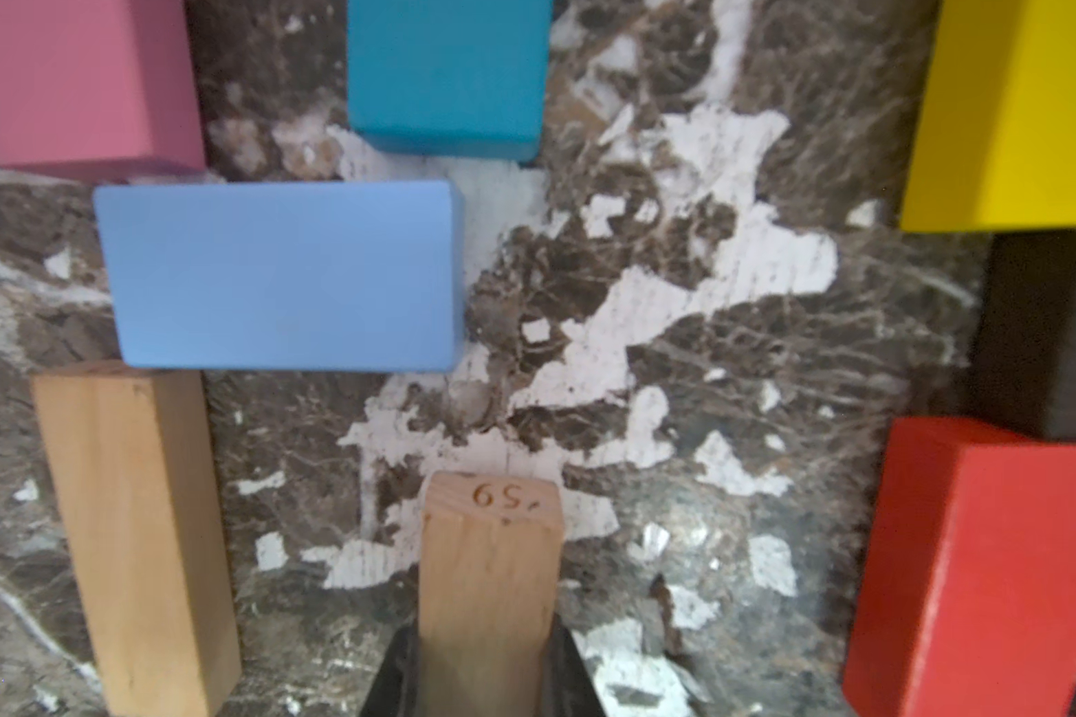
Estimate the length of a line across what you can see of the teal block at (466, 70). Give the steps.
True span ≈ 2.9 cm
Opposite edges: (348, 70), (546, 70)
Apparent span = 546 − 348 = 198 px
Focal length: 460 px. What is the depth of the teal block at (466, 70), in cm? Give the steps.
Distance = focal length × true span / apparent span = 460 × 2.9 / 198 = 6.7 cm
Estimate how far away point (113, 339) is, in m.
0.098
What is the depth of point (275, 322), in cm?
7.9
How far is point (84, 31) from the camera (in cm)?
7.0
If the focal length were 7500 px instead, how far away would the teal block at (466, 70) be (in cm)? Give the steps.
Distance = focal length × true span / apparent span = 7500 × 2.9 / 198 = 109.8 cm
